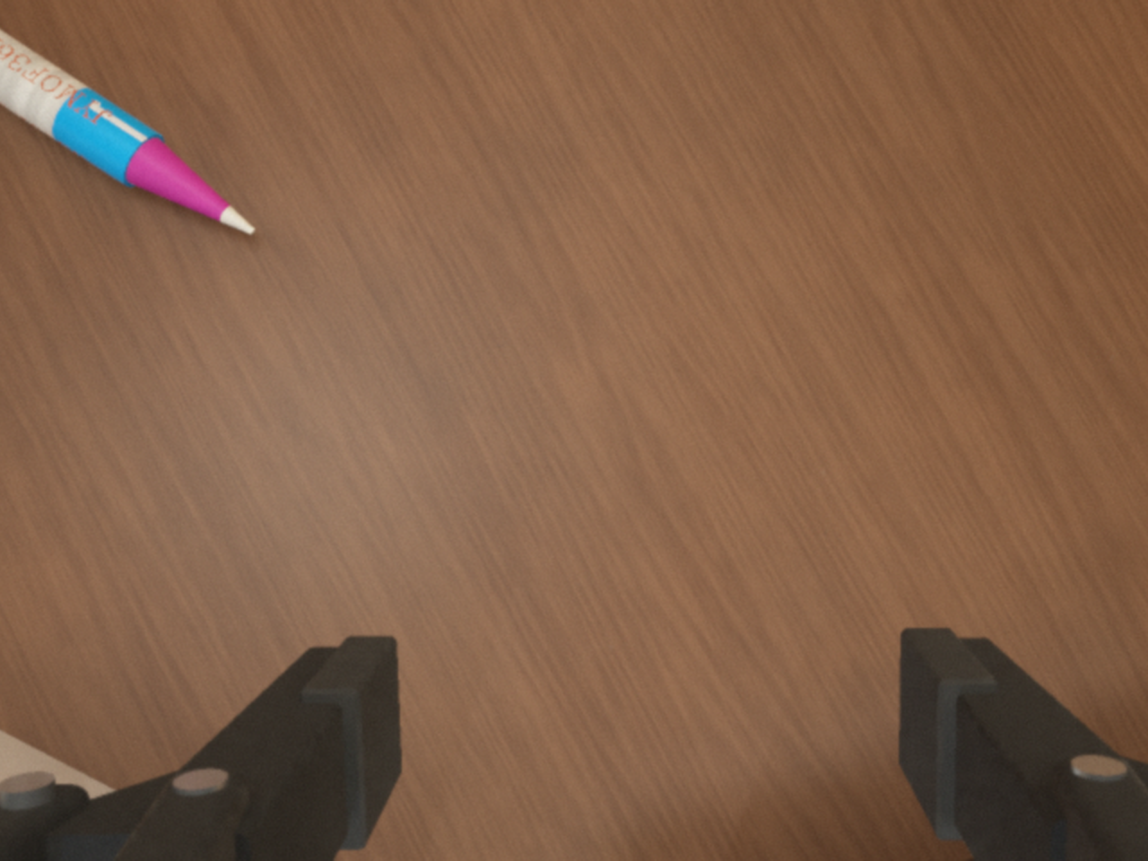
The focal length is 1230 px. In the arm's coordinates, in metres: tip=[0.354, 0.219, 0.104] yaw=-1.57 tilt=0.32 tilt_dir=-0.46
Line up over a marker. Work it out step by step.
Marker: pixel (56, 103)
Spot straight below the gripper: (563, 673)
Offset right in the image ≈ -0.118 m
Offset up in the image ≈ 0.132 m
Image right, in the arm's axes = (cos(yaw), sin(yaw)) = (cos(-1.57), sin(-1.57)) = (0.001, -1.000)
Image up, in the arm's axes = (-sin(yaw), cos(yaw)) = (1.000, 0.001)
Move = offset right · image right + offset up · image up = -0.118 · (0.001, -1.000) + 0.132 · (1.000, 0.001) = (0.132, 0.118) m
New position = tip + move = (0.354, 0.219) + (0.132, 0.118) = (0.486, 0.337) m
Distance to move = √(0.132² + 0.118²) = 0.177 m
Lined up before the move (within 0.02 m)? 0.177 ≥ 0.02, so no
